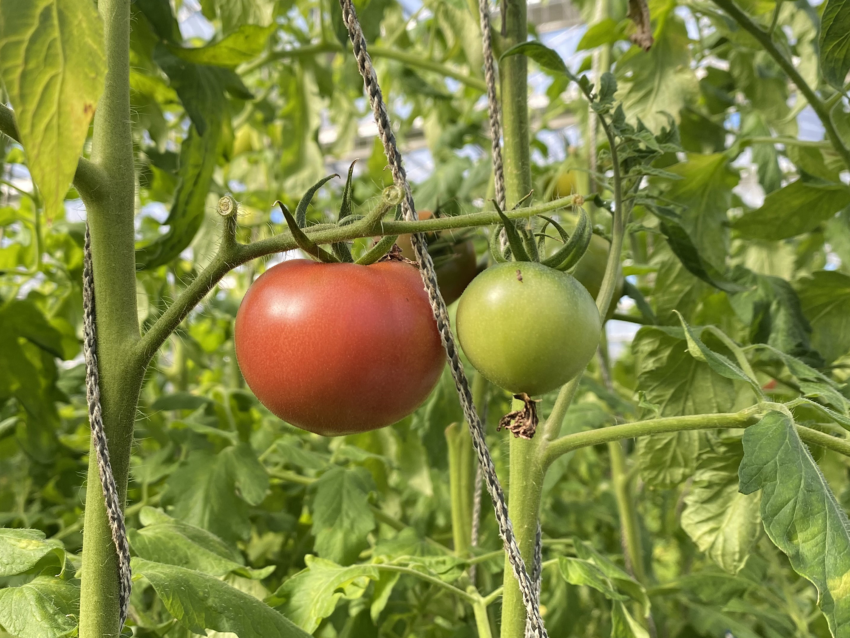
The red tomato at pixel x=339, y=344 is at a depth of 38.1 cm.
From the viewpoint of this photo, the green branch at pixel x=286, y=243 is 37.1 cm away.
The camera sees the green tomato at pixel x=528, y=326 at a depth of 35.7 cm.
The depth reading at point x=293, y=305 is 38.3 cm.
